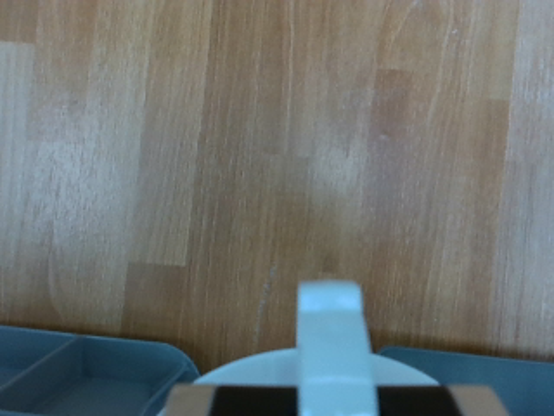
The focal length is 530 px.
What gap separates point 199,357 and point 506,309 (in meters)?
0.149

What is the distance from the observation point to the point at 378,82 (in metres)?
0.256

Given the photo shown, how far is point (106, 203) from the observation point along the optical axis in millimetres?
253

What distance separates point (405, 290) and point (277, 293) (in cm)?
6.2

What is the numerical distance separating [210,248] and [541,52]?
186 mm

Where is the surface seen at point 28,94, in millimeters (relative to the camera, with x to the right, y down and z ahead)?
(-122, -53, 252)

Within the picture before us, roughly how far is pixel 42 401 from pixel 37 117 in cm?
13.0

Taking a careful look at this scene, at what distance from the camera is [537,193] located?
257mm

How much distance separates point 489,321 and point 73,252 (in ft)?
0.661

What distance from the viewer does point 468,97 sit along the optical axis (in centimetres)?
25.7

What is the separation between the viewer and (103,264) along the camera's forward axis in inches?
9.98

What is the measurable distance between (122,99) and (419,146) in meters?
0.144

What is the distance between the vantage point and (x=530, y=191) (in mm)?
257

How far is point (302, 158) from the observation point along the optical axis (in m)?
0.255

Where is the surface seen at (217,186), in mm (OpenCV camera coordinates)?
(-33, -10, 254)

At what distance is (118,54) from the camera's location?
253mm

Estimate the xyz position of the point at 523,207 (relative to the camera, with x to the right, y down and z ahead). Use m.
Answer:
(0.115, 0.000, 0.257)

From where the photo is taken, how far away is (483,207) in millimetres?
257
